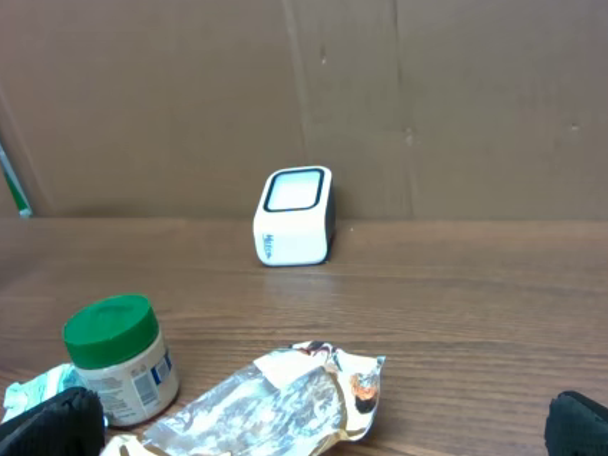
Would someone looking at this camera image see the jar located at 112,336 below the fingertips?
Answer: No.
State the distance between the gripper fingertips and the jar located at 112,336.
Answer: 28.1 cm.
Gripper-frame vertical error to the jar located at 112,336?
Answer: Down by 12.6 cm.
